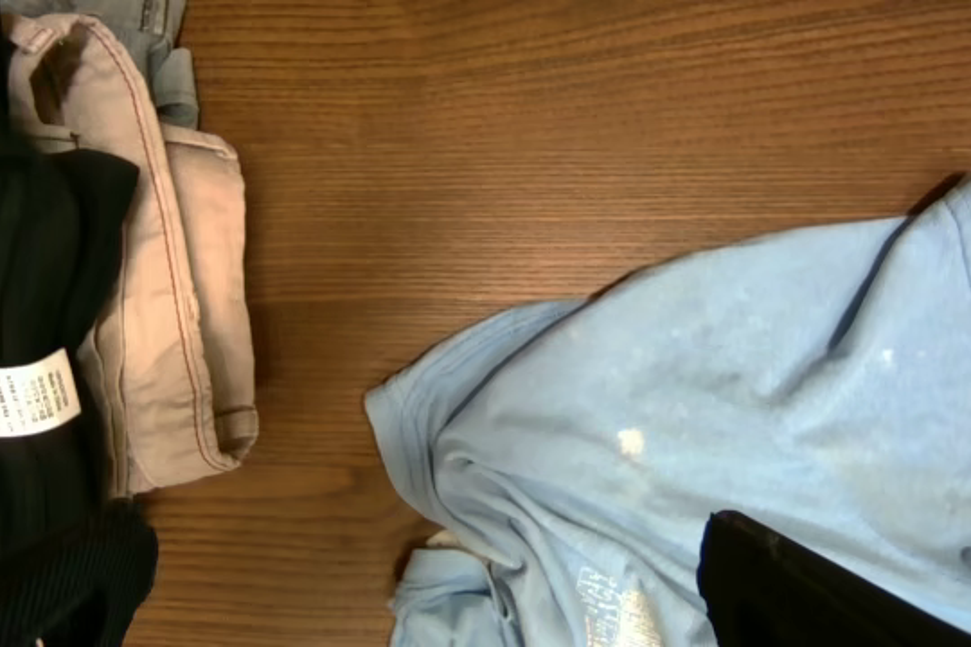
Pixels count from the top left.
Input: Looking down the gripper's axis, how far ahead of the tips is the T-shirt at [766, 385]? Measure in centimeters. Leave out the unit.
Output: 18.1
Input: Measure how far the white label at [18, 401] is from the gripper's fingertips. Measure in centimeters. Leave out the unit.
Output: 16.0
Input: From the wrist camera, does the T-shirt at [766, 385] show up left or right of the gripper?
Output: right
